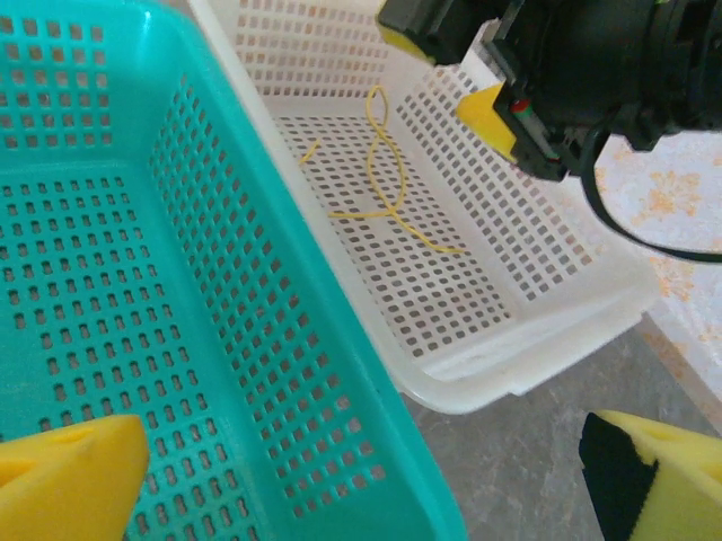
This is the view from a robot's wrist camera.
Q1. Camera-wise, the teal basket at 113,281 or point 414,317, which is closer?
A1. teal basket at 113,281

Q2. What's the distance to point 84,166 from the camera position in cm? Leave out the unit.
A2. 29.9

Q3. Point 342,194 or point 394,77: which one is nearer the camera?
A3. point 342,194

Q4. Could you check which is nearer to the camera, point 582,386 or point 149,120?
A4. point 149,120

Q5. From the camera's point of view, is point 402,370 more than 30cm away? (Y/N)
A5. N

Q6. How far is point 582,386 from the teal basket at 113,281 in cm? Leave out the unit.
A6. 38.1

